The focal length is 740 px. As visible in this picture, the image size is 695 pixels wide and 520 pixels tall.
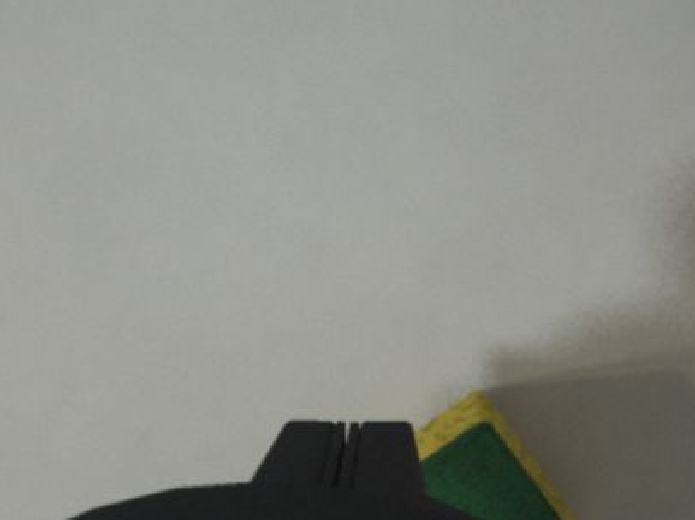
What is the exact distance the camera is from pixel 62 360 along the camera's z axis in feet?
0.936

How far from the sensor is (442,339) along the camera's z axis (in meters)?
0.268

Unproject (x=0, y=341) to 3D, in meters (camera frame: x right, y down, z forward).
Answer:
(-0.131, 0.031, 0.287)

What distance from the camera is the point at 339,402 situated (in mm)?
275

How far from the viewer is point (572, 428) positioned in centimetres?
26.7

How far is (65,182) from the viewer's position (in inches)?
10.88

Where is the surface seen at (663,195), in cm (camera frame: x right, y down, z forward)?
(11.0, -2.2, 25.3)

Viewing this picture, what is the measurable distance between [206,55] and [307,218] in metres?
0.066

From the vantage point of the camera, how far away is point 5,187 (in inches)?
10.99

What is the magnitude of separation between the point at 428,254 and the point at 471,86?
6.0 centimetres

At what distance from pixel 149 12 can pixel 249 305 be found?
0.352 ft

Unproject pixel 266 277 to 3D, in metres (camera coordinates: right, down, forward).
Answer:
(-0.029, 0.007, 0.273)

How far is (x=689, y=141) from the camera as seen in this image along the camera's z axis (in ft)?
0.820

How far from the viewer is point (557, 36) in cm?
25.1

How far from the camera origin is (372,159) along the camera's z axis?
0.263 metres
